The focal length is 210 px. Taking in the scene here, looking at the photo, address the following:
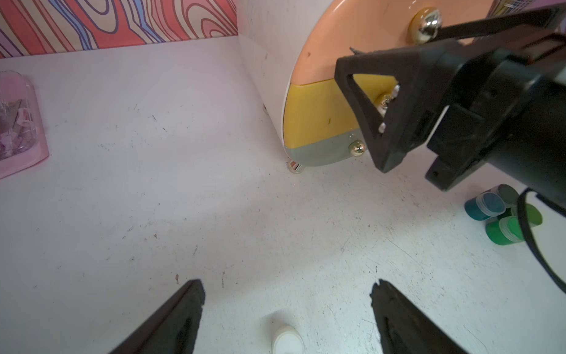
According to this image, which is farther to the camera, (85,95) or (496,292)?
(85,95)

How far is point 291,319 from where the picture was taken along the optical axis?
0.245 meters

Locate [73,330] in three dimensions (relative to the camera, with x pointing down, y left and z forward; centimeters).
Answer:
(15.7, 22.8, 22.9)

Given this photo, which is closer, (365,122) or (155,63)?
(365,122)

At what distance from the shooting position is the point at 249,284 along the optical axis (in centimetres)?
25.9

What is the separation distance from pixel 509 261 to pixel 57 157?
689mm

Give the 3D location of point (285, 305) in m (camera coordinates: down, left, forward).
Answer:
(0.146, -0.004, 0.251)

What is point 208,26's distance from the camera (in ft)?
1.621

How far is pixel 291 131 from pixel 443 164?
133mm

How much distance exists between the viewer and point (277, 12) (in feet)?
0.620

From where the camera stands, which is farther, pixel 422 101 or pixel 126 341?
pixel 422 101

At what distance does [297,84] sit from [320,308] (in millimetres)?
239

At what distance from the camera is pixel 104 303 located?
242 mm

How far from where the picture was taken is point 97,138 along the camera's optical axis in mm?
340

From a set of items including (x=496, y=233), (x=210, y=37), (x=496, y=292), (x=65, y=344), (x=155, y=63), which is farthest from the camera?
(x=210, y=37)

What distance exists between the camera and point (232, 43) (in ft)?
1.566

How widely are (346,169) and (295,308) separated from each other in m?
0.207

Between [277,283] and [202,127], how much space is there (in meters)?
0.267

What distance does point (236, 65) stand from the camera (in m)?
0.445

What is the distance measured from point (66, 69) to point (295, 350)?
595 millimetres

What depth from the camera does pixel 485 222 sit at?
1.036 feet

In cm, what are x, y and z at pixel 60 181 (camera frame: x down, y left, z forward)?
(0.6, 32.3, 30.4)

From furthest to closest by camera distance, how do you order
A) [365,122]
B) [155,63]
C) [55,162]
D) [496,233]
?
[155,63], [55,162], [496,233], [365,122]
